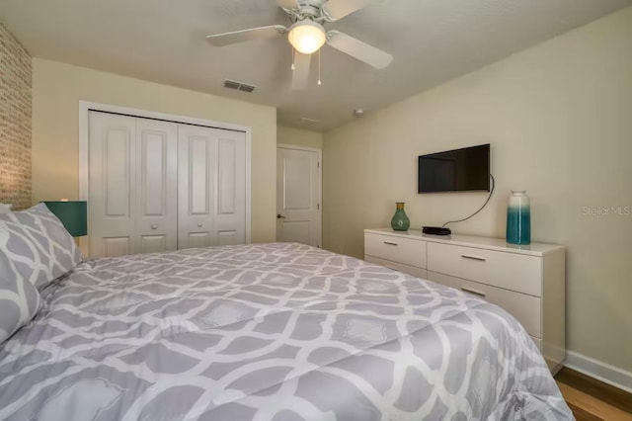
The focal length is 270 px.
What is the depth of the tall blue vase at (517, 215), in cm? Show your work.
Edge pixels: (518, 191), (518, 244)
Real size ~ 38.6 cm
Size in pixels = 244 - 191 = 53 px
Depth = focal length * real size / size in pixels = 270 * 38.6 / 53 = 196.6 cm
